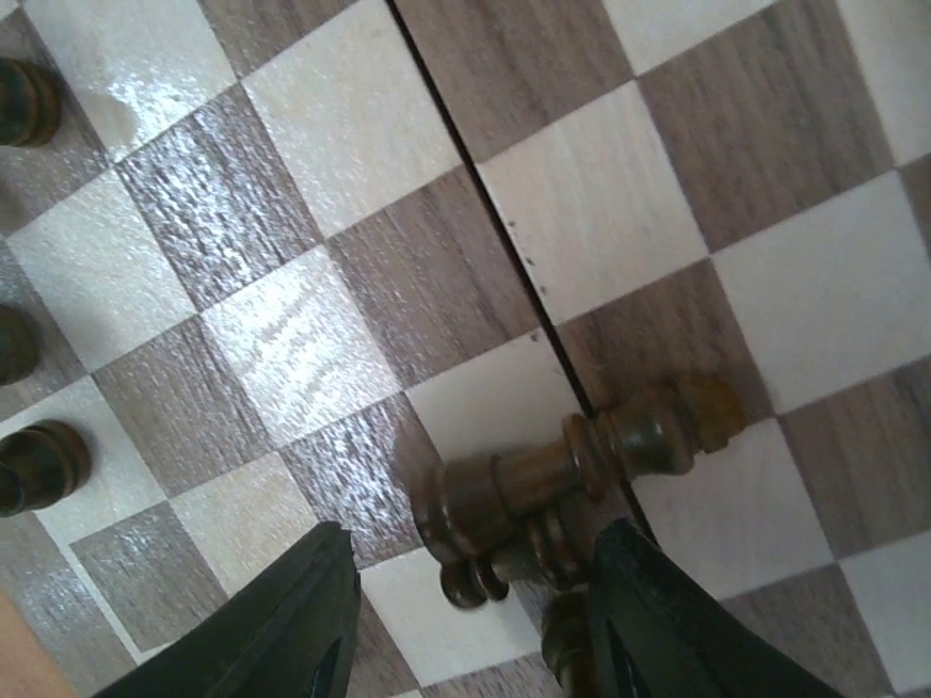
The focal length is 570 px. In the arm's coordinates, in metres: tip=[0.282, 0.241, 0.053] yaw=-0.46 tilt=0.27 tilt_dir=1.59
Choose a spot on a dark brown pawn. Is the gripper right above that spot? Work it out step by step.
Dark brown pawn: at (44, 458)
Going straight down, the gripper lands at: (474, 541)
Error right in the picture ≈ -0.088 m
Error up in the picture ≈ 0.008 m
Picture right, in the arm's axes = (cos(yaw), sin(yaw)) = (cos(-0.46), sin(-0.46)) = (0.896, -0.444)
Picture up, in the arm's axes = (-sin(yaw), cos(yaw)) = (0.444, 0.896)
Move = error right × picture right + error up × picture up = -0.088 × (0.896, -0.444) + 0.008 × (0.444, 0.896) = (-0.075, 0.046) m
Goal = tip + move = (0.282, 0.241) + (-0.075, 0.046) = (0.207, 0.287) m
Distance to move = √((-0.075)² + 0.046²) = 0.088 m
Lined up (within 0.02 m)? 0.088 ≥ 0.02, so no
